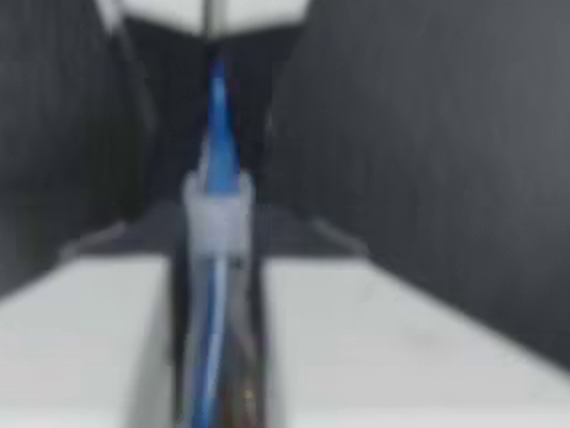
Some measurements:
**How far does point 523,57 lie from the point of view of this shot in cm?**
34.9 centimetres

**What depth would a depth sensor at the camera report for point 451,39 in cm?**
34.7 centimetres

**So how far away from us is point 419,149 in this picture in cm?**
33.3 centimetres

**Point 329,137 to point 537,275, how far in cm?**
6.3 centimetres

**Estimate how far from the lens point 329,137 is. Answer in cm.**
33.0 centimetres

